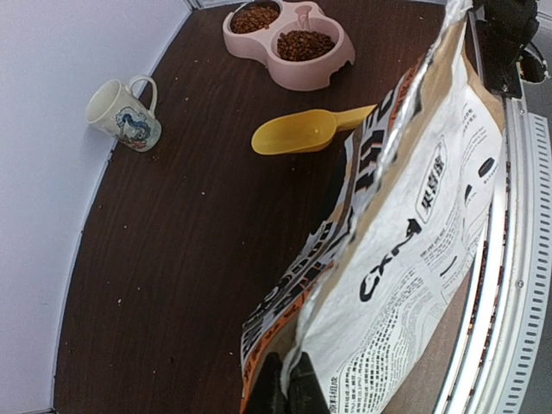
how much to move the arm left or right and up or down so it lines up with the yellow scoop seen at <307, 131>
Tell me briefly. Approximately 3.0 centimeters right and 3.1 centimeters up.
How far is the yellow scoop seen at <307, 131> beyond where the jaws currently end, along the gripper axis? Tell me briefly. The yellow scoop seen at <307, 131> is 35.3 centimeters ahead.
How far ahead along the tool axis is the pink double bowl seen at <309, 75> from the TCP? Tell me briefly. Something like 42.4 centimeters.
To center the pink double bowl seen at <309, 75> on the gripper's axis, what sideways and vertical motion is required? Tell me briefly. Shift 3.7 centimeters right and 11.6 centimeters up.
